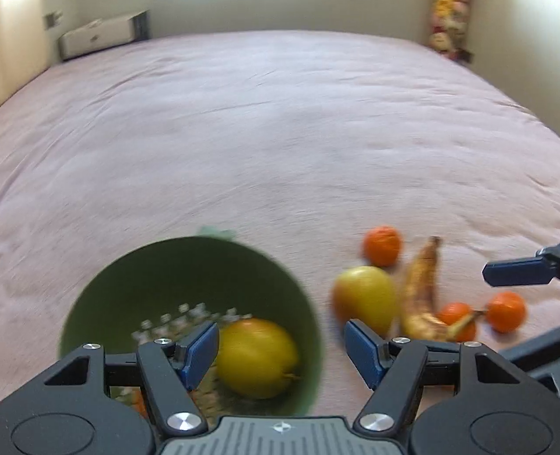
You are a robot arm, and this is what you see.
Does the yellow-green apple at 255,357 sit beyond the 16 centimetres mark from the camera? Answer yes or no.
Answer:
yes
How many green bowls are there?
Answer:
There is one green bowl.
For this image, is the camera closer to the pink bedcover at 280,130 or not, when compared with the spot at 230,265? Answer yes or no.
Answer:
no
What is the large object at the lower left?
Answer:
It is a dark green bowl with holes in it, like a colander.
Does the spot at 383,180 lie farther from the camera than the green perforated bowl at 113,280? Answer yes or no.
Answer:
yes
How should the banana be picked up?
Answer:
Grip it gently around the middle so it doesn't bruise.
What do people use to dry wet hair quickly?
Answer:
A hair dryer.
